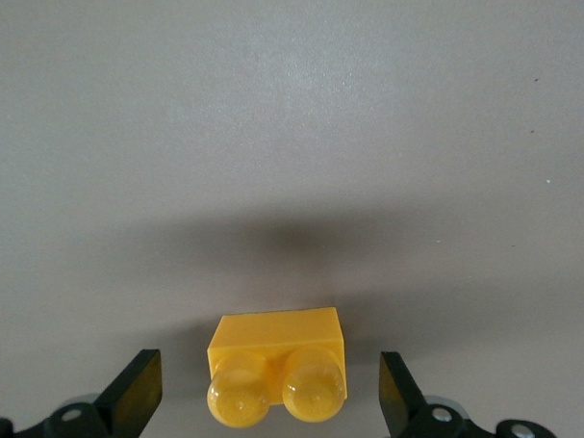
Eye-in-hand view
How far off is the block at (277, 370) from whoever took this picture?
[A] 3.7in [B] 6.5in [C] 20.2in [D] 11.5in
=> B
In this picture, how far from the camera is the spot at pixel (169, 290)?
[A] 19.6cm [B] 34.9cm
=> A
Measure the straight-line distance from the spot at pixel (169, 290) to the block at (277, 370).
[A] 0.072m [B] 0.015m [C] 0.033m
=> A
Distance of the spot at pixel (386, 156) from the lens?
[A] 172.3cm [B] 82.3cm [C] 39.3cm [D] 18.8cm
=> D
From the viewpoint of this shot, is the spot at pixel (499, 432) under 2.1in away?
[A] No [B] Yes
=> A
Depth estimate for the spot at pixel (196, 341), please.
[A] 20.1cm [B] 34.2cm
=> A
